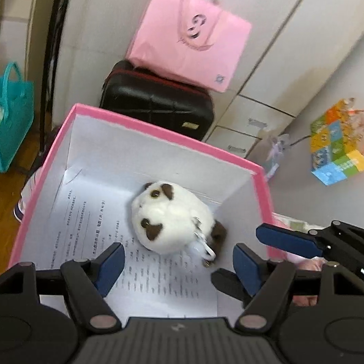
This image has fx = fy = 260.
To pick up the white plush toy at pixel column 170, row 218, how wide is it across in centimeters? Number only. 7.0
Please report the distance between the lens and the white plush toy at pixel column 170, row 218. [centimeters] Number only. 23.8
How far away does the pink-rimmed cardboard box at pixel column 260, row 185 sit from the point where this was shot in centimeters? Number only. 26.2
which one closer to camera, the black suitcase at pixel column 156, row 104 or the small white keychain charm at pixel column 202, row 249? small white keychain charm
